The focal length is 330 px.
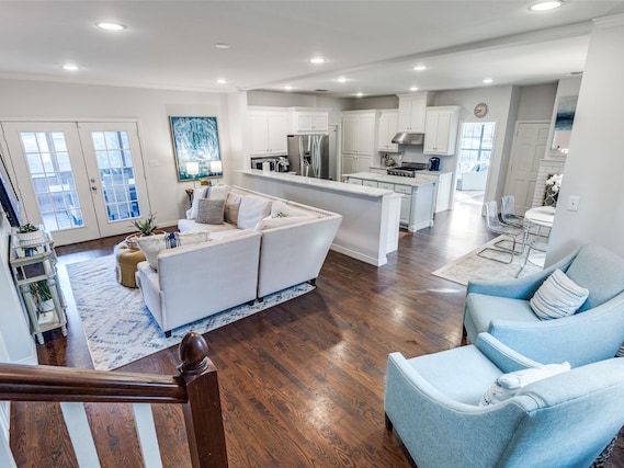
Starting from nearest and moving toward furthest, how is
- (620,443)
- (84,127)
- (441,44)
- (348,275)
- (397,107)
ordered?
1. (620,443)
2. (441,44)
3. (348,275)
4. (84,127)
5. (397,107)

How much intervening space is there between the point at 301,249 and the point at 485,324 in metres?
1.87

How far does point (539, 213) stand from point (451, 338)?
249 centimetres

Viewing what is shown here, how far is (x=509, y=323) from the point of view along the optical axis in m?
2.07

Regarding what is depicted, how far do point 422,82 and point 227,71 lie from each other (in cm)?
337

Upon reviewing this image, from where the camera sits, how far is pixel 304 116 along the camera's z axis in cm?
745

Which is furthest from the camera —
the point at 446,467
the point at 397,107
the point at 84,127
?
the point at 397,107

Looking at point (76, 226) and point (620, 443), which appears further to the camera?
point (76, 226)

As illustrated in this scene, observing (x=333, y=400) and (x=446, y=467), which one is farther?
(x=333, y=400)

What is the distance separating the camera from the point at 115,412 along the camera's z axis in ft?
7.47

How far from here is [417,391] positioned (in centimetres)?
165

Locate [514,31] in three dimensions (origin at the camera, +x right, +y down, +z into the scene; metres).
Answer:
(1.73, -1.72, 2.77)

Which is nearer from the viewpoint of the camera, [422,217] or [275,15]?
[275,15]

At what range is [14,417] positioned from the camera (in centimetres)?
223

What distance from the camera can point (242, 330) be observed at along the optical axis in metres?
3.17

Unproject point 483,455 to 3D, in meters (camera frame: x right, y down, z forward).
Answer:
(0.70, 0.91, 1.34)

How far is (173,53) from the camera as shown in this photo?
138 inches

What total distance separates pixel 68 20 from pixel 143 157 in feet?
12.5

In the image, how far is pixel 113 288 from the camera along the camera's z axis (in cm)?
397

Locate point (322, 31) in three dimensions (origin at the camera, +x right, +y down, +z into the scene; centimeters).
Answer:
(9, -170, 276)

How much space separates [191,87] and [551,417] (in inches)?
265

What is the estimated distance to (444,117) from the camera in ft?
23.1

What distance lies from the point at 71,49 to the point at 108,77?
2.07 m
